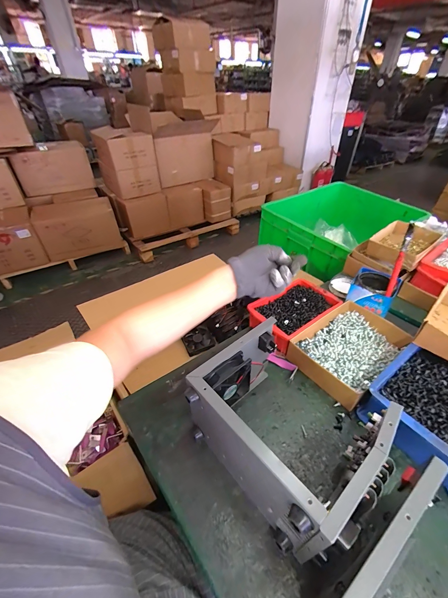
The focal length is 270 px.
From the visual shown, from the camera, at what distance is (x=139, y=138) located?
2129 mm

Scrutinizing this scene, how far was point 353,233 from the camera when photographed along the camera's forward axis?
1.425 m

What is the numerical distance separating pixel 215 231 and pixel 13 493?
2.492 meters

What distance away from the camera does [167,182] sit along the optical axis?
7.789 feet

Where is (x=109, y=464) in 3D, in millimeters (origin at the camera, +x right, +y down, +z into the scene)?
(-228, 334, 529)

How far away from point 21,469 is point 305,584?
34.6 cm

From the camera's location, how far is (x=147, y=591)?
31.1 cm

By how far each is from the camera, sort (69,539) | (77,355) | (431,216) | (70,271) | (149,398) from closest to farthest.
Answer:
1. (69,539)
2. (77,355)
3. (149,398)
4. (431,216)
5. (70,271)

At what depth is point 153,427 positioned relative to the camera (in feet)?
1.476

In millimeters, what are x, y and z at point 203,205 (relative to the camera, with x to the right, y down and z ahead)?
(-177, -835, 2465)

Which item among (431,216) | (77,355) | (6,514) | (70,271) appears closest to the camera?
(6,514)

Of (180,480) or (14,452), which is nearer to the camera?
(14,452)

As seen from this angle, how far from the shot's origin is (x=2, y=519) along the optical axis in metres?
0.175

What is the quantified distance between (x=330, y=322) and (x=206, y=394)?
370mm

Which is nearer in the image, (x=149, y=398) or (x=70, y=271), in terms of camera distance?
(x=149, y=398)

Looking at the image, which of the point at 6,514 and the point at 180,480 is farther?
the point at 180,480

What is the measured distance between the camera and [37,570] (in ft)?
0.585

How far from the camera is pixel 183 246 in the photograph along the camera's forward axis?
2.433 meters

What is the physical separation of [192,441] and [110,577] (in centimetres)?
20.2

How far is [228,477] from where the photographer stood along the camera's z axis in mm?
386

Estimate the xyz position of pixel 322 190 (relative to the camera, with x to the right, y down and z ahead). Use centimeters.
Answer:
(49.0, -53.5, 133.5)

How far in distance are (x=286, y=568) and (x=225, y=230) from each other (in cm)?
248.2

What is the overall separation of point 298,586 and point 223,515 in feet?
0.377
